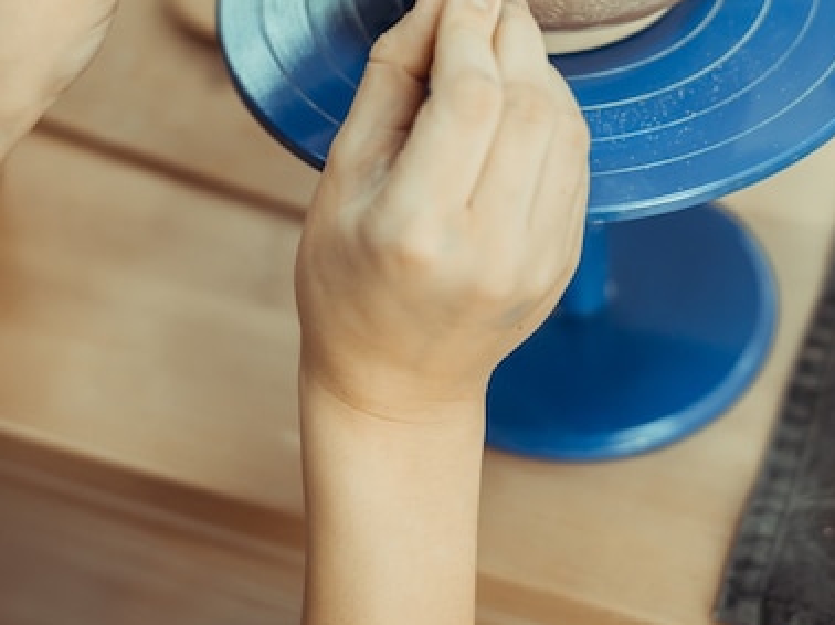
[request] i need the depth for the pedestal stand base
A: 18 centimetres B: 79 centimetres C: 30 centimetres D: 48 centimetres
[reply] B
